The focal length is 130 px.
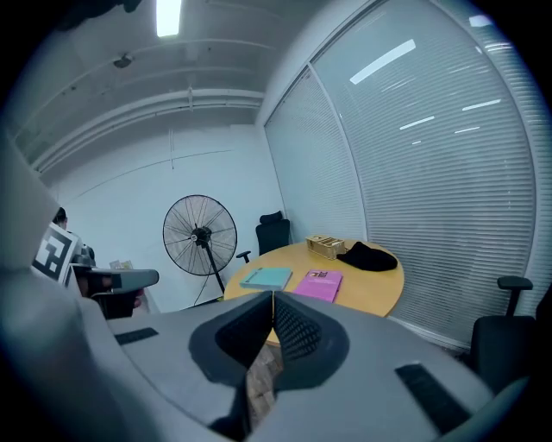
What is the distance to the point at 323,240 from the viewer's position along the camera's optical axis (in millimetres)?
831

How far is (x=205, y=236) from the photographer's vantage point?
44.73 inches

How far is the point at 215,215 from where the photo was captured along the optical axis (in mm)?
1149

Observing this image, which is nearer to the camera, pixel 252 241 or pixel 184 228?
pixel 184 228

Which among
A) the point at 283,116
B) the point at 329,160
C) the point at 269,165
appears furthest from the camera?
the point at 269,165

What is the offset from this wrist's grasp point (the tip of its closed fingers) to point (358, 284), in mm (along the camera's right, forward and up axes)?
(335, 345, -183)

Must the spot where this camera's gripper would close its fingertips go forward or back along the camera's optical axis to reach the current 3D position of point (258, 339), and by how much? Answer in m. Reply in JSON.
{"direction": "back", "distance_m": 0.029}

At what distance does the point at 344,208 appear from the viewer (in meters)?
0.963

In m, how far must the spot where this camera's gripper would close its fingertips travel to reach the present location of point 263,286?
0.525

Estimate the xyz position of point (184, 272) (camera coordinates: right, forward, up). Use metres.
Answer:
(-1.187, 1.405, -0.592)

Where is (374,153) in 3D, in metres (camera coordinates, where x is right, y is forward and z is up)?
(0.608, 0.639, 0.454)

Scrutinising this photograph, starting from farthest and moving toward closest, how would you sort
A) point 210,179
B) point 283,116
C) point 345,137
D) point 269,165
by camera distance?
point 269,165 → point 210,179 → point 283,116 → point 345,137

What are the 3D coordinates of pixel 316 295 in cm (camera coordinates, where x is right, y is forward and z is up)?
(14.5, 43.2, -25.4)

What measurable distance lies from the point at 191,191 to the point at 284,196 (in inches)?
47.43

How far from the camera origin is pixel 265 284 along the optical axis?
0.572 metres

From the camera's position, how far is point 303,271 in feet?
2.224

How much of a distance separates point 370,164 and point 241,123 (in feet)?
6.525

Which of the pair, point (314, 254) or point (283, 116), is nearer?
point (314, 254)

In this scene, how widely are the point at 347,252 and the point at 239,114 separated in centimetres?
245.3

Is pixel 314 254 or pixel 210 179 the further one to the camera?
pixel 210 179

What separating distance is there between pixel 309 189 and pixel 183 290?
77.50 inches

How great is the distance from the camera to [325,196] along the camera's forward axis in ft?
3.615

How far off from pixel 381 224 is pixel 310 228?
755 millimetres

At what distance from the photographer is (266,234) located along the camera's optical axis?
1756mm

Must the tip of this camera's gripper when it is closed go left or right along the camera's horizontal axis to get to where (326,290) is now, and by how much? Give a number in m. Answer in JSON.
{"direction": "right", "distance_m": 0.192}

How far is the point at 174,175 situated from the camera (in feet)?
4.441

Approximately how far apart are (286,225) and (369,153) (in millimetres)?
1211
